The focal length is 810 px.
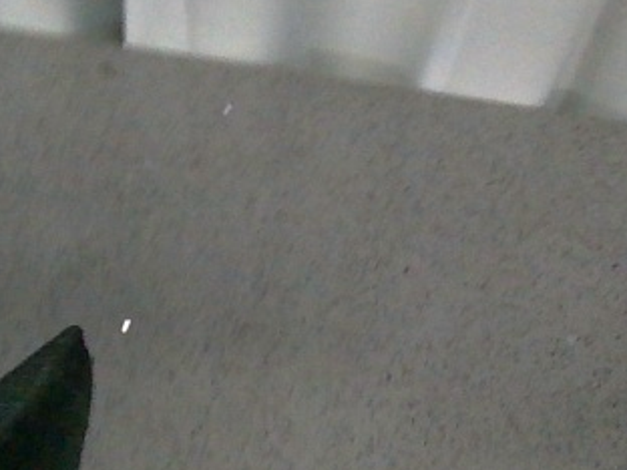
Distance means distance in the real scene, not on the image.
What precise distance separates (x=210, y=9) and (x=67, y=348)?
448 mm

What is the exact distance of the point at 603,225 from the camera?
19.42 inches

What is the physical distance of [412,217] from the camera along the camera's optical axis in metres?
0.483

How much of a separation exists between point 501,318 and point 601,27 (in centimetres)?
19.6

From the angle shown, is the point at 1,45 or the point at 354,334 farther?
the point at 1,45

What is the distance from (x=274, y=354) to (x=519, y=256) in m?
0.160

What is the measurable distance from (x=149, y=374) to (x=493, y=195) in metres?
0.236

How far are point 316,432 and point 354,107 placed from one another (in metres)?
0.236

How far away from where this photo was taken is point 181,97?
1.740 ft

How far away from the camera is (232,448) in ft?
1.253

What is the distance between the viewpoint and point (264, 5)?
1.661 feet

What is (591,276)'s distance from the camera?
0.468m

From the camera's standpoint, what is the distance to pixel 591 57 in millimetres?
510

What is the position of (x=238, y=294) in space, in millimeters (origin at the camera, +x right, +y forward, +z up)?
(-40, 436, -32)

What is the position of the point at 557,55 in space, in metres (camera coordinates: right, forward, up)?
(0.157, 0.504, 0.115)

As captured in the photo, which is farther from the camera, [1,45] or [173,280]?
[1,45]

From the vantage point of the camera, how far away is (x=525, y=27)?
48.8 centimetres

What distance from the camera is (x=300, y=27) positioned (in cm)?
52.4

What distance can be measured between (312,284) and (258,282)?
30 millimetres

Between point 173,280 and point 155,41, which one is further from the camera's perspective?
point 155,41

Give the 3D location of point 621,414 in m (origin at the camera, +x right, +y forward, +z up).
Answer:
(0.158, 0.412, -0.092)
